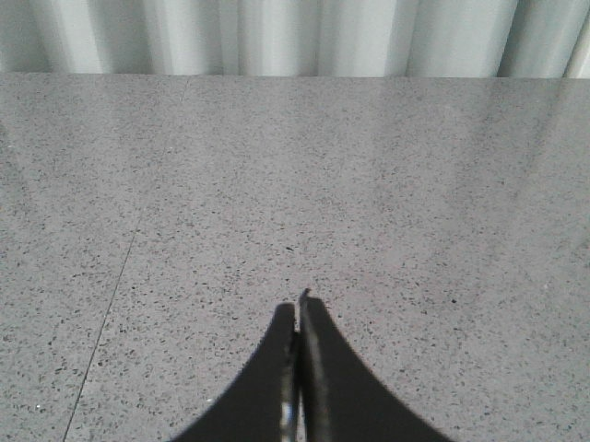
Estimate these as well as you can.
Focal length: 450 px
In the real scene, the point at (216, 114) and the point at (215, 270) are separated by ten inches, point to point.
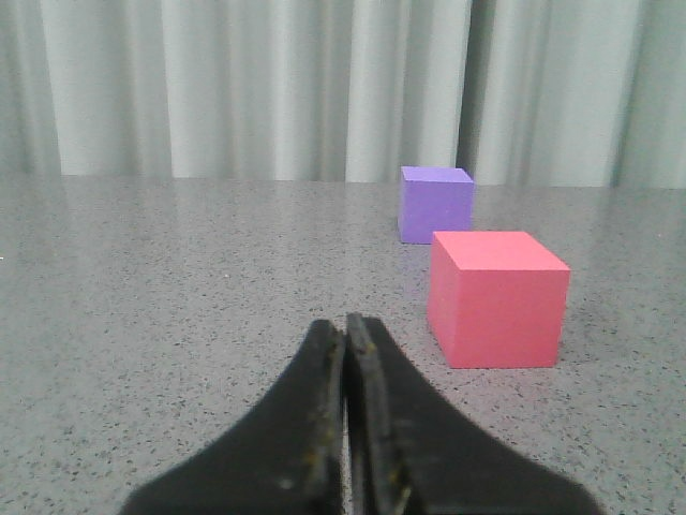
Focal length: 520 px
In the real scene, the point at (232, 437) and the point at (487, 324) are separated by nine inches, point to point.
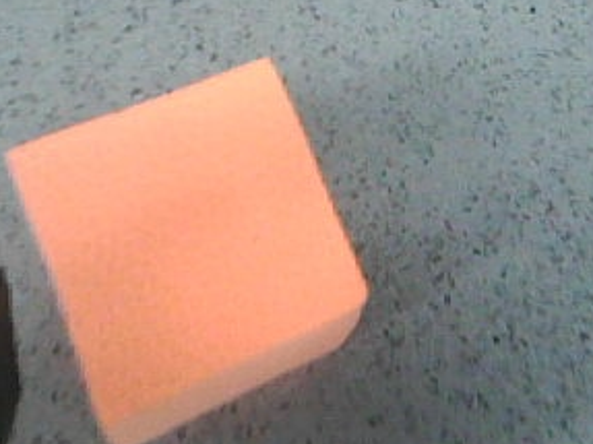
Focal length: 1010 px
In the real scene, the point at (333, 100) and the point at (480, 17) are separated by two inches, point to point.
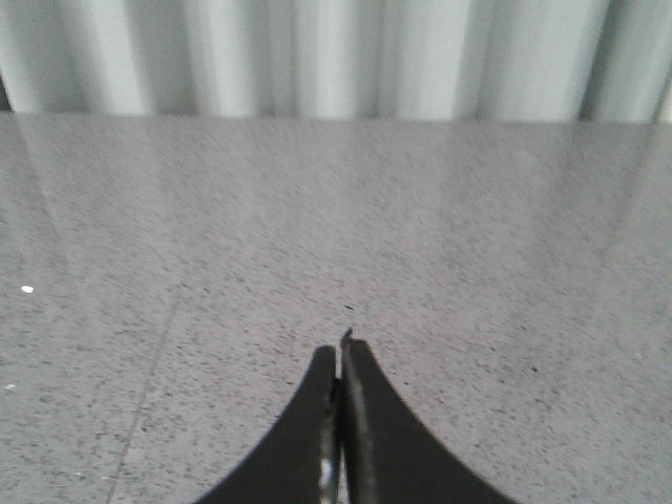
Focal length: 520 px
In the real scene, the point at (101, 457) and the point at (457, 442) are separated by seven inches, point to point.
